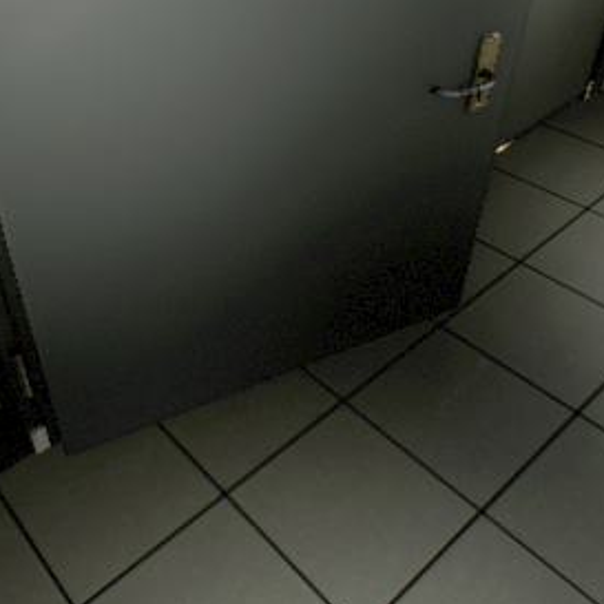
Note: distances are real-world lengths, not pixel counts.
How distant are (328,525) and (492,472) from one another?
51 cm

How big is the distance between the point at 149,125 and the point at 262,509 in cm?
114

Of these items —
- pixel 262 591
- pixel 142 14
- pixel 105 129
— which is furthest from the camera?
pixel 262 591

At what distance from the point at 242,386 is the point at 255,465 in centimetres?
26

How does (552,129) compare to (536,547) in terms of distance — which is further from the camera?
(552,129)

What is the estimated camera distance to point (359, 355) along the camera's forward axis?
2.51 m

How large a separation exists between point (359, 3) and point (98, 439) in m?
1.43

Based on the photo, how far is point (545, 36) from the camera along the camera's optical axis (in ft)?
10.4

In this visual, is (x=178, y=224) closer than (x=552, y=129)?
Yes

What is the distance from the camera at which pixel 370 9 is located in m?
1.64

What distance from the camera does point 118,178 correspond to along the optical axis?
5.16 ft

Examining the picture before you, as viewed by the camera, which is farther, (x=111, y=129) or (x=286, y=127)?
(x=286, y=127)

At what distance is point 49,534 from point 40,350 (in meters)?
0.55

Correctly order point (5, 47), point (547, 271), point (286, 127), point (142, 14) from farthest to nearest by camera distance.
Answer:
point (547, 271), point (286, 127), point (142, 14), point (5, 47)

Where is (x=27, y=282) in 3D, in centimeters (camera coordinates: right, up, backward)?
(-67, 5, -163)

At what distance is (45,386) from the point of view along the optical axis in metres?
1.96

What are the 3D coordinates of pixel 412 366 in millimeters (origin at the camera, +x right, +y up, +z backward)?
(344, -198, -2490)

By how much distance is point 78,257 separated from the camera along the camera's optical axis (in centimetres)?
166

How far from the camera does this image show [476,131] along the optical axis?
2.10 metres

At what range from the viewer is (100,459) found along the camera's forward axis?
215cm

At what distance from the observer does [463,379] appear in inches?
97.0

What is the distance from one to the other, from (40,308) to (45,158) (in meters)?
0.43

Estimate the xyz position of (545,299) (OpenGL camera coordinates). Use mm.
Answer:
(852, 29, -2756)
